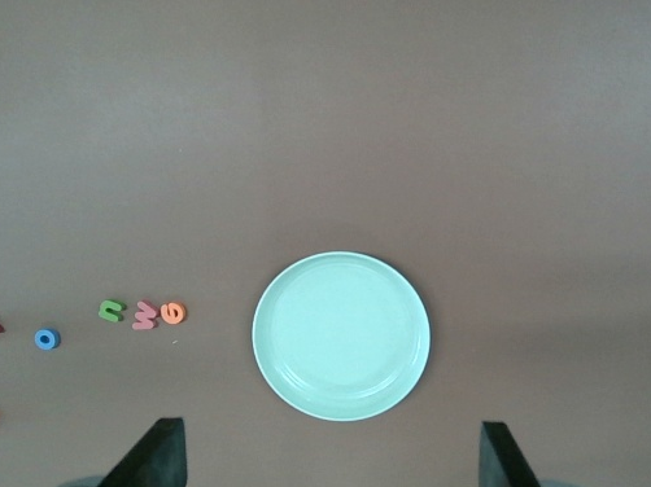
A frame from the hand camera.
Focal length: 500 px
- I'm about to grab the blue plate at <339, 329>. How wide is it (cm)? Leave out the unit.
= 19.7
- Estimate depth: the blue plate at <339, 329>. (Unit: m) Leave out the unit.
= 0.579
